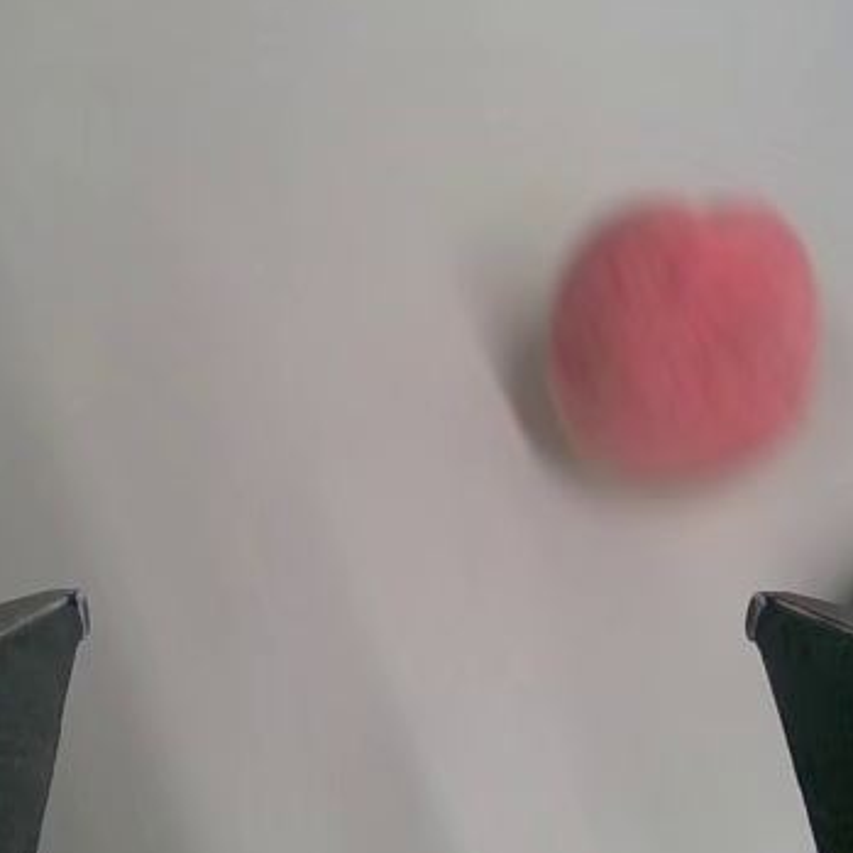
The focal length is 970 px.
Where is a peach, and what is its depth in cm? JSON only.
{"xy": [683, 336], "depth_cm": 19.5}
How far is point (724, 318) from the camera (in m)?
0.193
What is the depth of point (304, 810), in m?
0.213
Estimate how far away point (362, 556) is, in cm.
23.7
